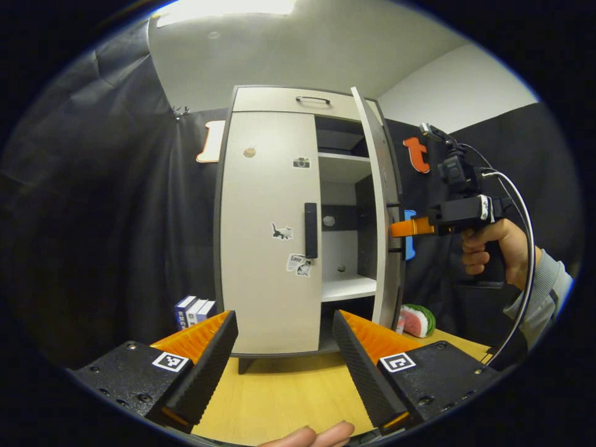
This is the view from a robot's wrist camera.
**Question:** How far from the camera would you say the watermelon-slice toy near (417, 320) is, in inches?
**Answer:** 24.5 inches

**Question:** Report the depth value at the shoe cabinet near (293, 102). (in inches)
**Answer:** 20.8 inches

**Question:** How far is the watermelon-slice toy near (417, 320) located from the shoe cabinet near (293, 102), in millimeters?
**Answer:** 1029 millimeters

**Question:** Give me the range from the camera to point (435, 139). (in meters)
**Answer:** 0.337 meters

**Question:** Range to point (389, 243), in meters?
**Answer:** 0.325 meters

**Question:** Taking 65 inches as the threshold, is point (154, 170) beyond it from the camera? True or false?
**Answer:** False

